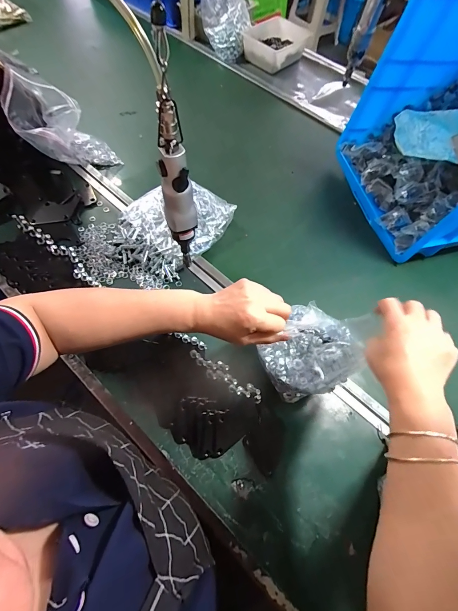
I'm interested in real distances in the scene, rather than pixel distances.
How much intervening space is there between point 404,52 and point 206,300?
27.20 inches

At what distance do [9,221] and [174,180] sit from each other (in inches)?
18.24

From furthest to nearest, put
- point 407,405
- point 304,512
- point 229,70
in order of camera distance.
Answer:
point 229,70 > point 304,512 > point 407,405

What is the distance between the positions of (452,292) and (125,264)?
0.703 m

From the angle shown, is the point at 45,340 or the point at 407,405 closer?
the point at 407,405

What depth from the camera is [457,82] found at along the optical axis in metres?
0.677

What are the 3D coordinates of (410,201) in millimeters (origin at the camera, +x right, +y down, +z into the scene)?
(402, -231, 663)

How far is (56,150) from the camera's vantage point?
0.646m

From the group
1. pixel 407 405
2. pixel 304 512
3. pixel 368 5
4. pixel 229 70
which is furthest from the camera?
pixel 229 70

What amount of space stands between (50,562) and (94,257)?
0.528 meters

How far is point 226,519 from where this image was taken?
1.439 ft

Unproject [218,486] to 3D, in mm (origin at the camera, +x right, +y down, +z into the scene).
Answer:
(-15, 278, 460)

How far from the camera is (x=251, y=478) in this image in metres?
0.467

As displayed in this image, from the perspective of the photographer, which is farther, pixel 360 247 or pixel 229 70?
pixel 229 70

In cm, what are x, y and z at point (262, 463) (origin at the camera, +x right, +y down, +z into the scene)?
(5.3, 25.1, 47.6)

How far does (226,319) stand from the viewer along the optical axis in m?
0.350

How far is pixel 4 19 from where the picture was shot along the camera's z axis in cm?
100.6

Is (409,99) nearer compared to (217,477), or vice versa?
(217,477)

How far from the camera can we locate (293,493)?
0.459m

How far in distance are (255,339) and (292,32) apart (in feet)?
3.769

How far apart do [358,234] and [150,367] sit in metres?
0.571

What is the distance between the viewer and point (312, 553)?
42.4 cm

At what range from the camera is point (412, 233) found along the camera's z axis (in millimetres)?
643
